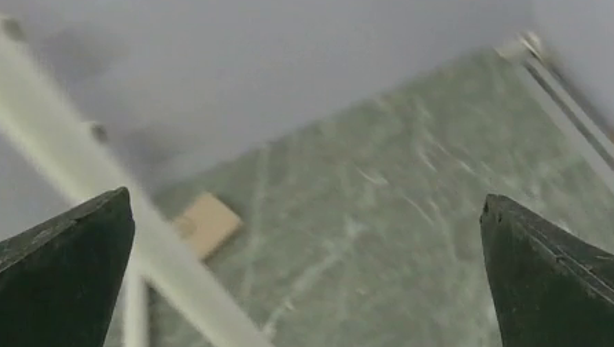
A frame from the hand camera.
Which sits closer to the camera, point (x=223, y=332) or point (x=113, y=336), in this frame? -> point (x=223, y=332)
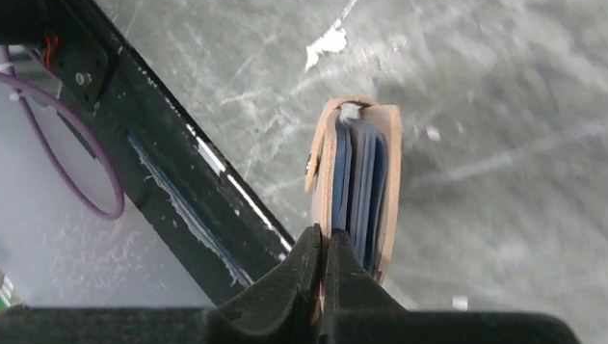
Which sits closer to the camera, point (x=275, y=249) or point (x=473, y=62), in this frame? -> point (x=473, y=62)
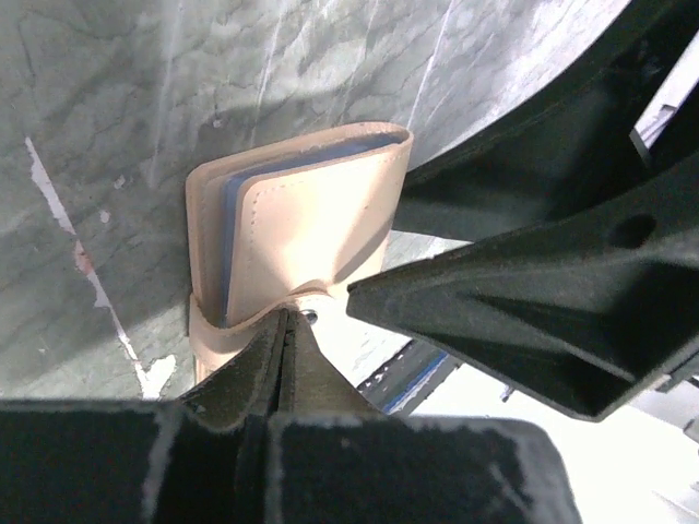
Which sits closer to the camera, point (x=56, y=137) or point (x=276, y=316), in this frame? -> point (x=56, y=137)
